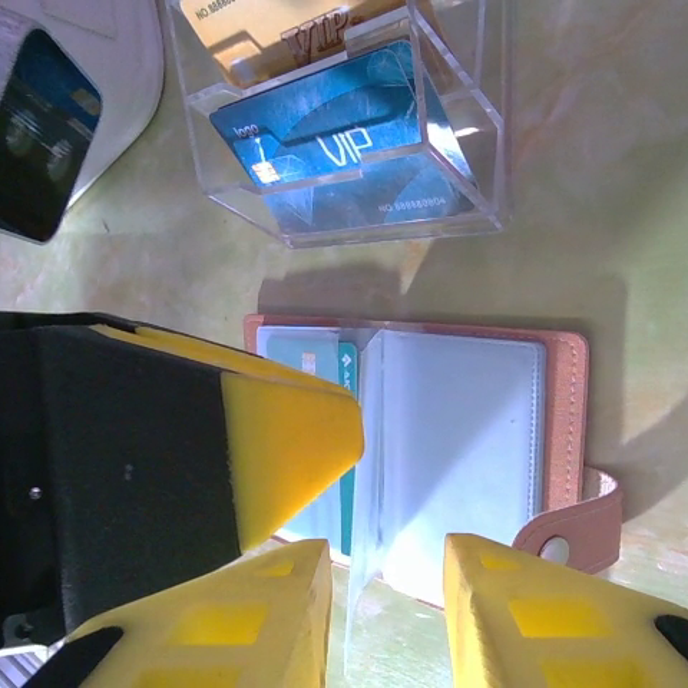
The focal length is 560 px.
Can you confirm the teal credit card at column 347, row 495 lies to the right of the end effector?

nope

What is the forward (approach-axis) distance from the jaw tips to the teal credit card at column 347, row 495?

10.5 centimetres

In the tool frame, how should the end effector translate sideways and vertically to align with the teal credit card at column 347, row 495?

1.3 centimetres left, 7.3 centimetres down

